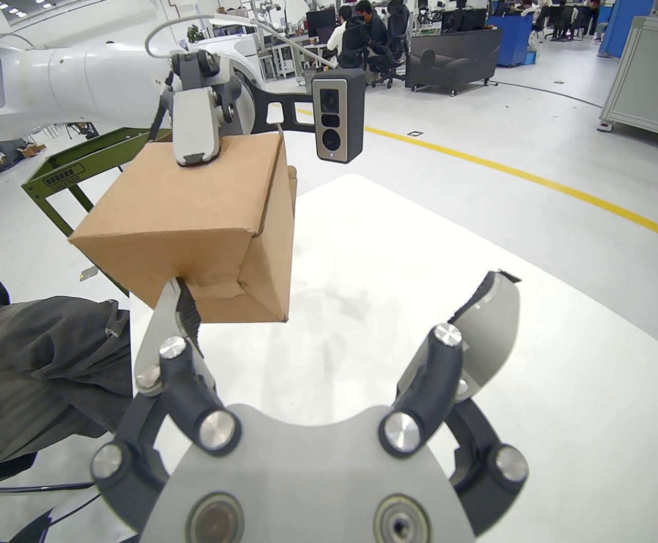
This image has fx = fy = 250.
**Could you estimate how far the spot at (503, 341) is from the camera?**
71 mm.

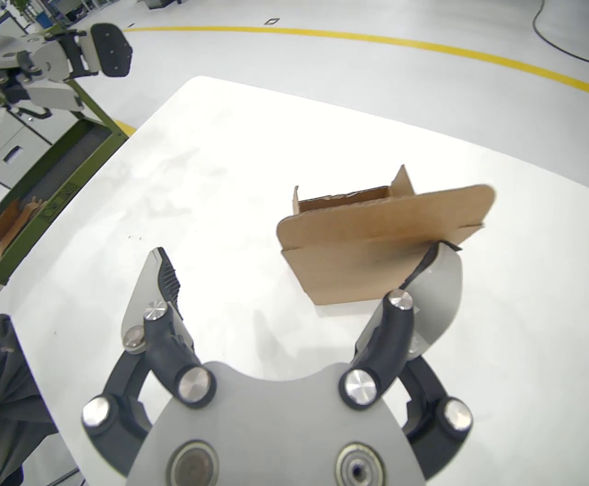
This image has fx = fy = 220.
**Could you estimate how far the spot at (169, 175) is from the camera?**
370 mm.

